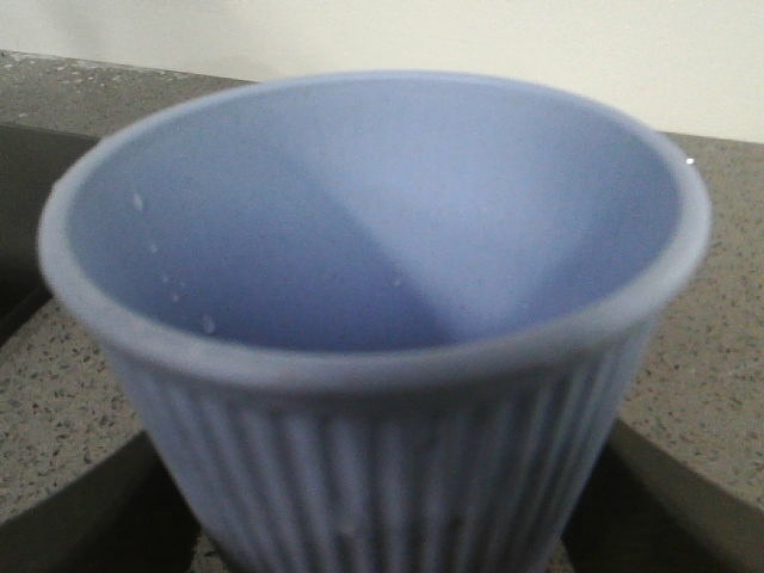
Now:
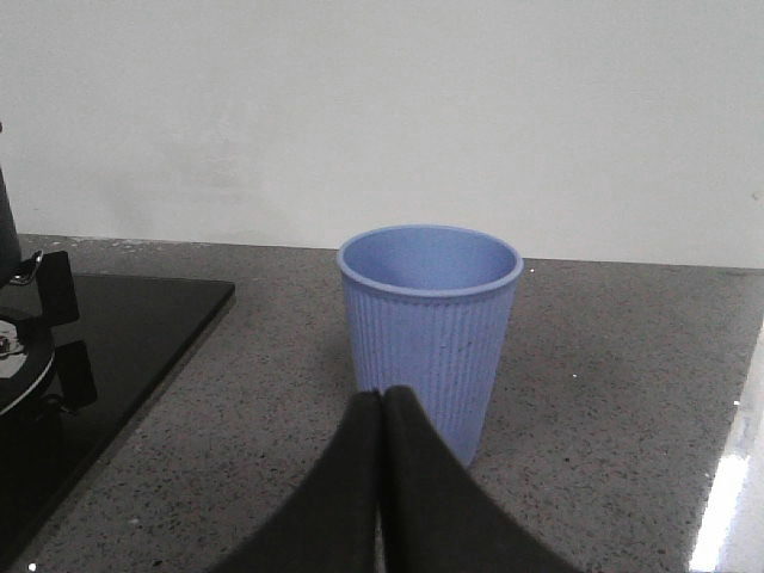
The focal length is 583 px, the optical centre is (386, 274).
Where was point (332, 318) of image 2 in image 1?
hidden
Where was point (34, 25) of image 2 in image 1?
out of view
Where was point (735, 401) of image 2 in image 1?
out of view
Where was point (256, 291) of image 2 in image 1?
hidden
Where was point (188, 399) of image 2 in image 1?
[26, 394]
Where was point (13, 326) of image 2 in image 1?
out of view
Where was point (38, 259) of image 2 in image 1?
out of view
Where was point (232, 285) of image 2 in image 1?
hidden
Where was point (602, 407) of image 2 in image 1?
out of view
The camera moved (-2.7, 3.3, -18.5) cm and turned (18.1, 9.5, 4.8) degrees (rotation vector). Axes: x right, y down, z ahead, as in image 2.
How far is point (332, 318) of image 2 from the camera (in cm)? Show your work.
Match in image 1: hidden, so can't triangulate
Depth ≈ 42.1 cm
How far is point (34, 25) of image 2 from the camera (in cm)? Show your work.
Match in image 1: out of view, so can't triangulate
Depth ≈ 49.9 cm
